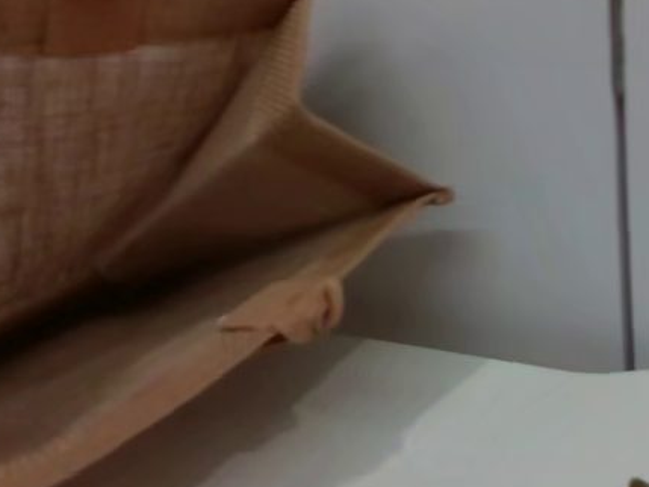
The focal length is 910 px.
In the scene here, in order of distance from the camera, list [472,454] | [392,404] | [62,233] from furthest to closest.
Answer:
[62,233]
[392,404]
[472,454]

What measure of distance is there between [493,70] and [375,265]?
0.123 metres

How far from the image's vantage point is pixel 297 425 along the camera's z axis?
0.382 meters

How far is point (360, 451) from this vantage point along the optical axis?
0.353m

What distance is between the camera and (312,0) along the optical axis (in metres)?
0.425

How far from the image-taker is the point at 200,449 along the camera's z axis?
37.6cm

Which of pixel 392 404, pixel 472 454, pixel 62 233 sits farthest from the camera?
pixel 62 233

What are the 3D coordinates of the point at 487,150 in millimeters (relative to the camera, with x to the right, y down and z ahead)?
(71, -40, 396)

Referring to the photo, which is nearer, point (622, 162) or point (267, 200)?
point (622, 162)

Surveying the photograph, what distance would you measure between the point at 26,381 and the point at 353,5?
23.1cm

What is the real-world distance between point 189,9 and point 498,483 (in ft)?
0.747

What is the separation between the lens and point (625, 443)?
33.0cm

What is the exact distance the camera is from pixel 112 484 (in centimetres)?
36.5

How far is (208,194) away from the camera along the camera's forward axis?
1.427ft

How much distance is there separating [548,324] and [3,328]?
0.267 metres

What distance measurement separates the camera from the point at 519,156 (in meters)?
0.388

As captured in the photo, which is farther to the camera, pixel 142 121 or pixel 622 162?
pixel 142 121

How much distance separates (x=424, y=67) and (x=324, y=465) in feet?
0.575

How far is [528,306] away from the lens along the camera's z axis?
41.1cm

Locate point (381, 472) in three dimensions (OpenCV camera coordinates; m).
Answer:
(0.021, 0.084, 0.336)

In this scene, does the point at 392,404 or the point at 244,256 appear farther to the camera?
the point at 244,256

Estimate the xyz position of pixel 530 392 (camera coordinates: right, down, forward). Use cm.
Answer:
(8.5, 6.2, 37.8)

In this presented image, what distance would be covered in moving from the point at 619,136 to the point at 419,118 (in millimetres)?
91
